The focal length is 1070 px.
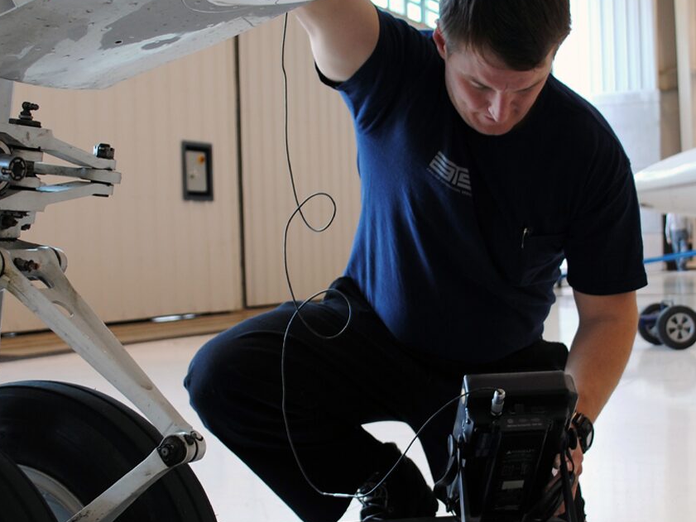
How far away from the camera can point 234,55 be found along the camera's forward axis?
10.5 metres

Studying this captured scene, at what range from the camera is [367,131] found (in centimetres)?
205

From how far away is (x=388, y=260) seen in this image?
2.05 m

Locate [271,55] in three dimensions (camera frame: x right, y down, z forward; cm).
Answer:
(-80, -211, 1107)

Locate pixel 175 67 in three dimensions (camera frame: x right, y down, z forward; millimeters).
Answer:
(-1542, -1729, 9595)

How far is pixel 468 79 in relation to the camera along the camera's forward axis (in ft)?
5.86

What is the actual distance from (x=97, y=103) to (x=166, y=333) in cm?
203

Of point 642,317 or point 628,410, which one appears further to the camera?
point 642,317

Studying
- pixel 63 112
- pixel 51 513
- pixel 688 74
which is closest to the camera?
pixel 51 513

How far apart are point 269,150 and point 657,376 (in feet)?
20.9

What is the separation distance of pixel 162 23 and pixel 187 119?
864 cm

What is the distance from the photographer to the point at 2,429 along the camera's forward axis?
135 centimetres

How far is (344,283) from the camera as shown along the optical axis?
2219mm

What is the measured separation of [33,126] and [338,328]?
3.11ft

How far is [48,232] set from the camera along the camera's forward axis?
316 inches

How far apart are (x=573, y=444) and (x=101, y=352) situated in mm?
753

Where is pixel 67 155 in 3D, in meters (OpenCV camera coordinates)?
(-0.34, -0.13, 1.28)

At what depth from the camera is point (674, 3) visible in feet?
60.1

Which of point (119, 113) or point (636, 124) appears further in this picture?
point (636, 124)

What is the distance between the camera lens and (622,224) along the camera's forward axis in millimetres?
1985

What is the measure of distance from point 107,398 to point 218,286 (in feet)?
28.7

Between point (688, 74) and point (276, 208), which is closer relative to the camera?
point (276, 208)

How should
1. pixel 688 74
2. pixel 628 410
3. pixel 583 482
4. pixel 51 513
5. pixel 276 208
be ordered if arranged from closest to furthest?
pixel 51 513
pixel 583 482
pixel 628 410
pixel 276 208
pixel 688 74
